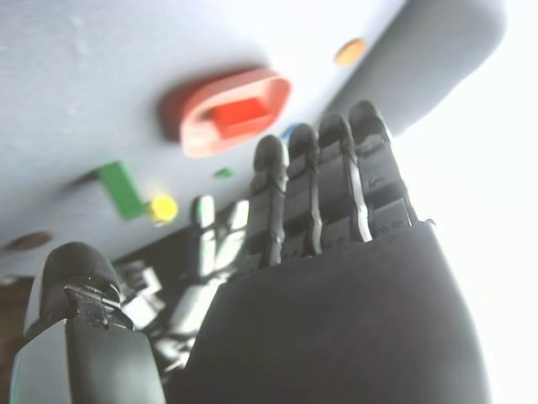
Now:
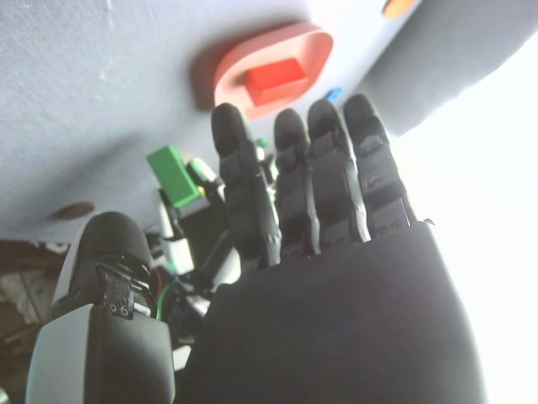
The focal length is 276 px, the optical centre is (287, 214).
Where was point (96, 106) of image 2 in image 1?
[62, 138]
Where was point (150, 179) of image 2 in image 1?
[111, 207]
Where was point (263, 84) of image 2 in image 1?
[229, 120]
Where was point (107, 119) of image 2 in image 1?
[73, 150]
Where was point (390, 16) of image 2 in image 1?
[342, 64]
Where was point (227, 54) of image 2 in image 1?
[194, 93]
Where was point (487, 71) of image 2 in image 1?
[427, 111]
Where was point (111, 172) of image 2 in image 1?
[73, 200]
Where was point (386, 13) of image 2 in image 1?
[337, 62]
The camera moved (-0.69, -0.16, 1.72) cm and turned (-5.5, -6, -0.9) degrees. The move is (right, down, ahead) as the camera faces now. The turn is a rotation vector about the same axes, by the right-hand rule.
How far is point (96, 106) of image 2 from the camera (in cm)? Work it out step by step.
In image 1: (62, 138)
Lens distortion: small
Without the rotation = (62, 138) rotated by (5.5, 6, 0.9) degrees = (102, 112)
Shift in x = 102 − 96 = 6 px, too small to triangulate
Depth ≈ 22.7 cm
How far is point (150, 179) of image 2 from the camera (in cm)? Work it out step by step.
In image 1: (111, 207)
Lens distortion: small
Without the rotation = (111, 207) rotated by (5.5, 6, 0.9) degrees = (148, 179)
Shift in x = 148 − 150 = -2 px, too small to triangulate
Depth ≈ 43.0 cm
